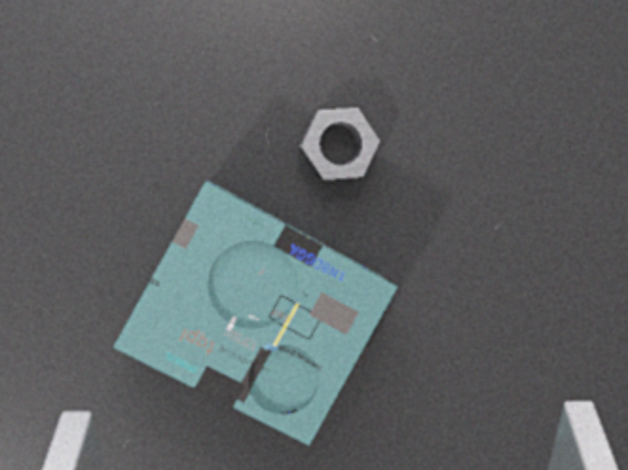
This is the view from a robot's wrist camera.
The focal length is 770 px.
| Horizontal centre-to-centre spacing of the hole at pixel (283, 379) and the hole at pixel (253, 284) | 53 mm |
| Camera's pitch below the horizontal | 83° |
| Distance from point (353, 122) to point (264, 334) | 129 mm |
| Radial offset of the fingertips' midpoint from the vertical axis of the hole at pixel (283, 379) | 56 mm |
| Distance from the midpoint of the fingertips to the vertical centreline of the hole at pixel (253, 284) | 10 mm |
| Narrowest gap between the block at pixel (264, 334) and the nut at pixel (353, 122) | 32 mm |
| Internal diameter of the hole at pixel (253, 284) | 46 mm |
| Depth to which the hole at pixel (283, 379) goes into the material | 5 mm |
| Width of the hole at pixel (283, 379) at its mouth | 37 mm |
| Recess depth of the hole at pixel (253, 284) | 4 mm |
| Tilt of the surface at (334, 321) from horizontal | 0° |
